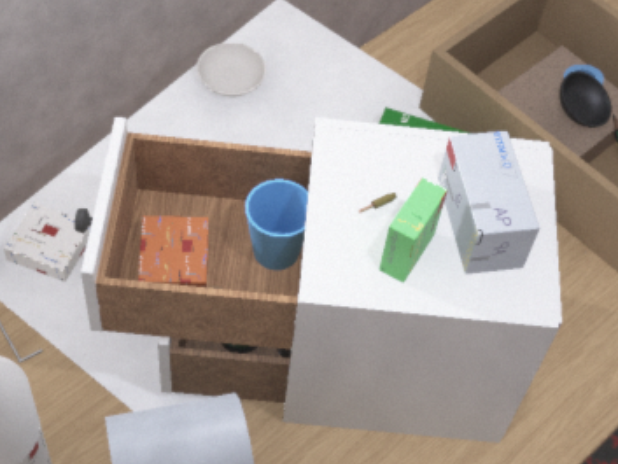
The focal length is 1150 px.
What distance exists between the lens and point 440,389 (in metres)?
1.254

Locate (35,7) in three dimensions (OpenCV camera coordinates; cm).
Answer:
(-38.4, -31.6, 163.3)

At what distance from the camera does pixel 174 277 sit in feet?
4.083

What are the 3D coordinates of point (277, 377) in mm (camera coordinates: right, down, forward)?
(-35, 163, 1300)

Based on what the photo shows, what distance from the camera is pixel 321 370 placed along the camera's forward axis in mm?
1237

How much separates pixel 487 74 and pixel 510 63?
43 mm

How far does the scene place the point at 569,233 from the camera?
60.38 inches

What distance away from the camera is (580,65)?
5.272ft

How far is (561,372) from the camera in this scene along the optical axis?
4.646 feet

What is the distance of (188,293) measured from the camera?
1.161 metres

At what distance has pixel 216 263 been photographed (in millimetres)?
1293
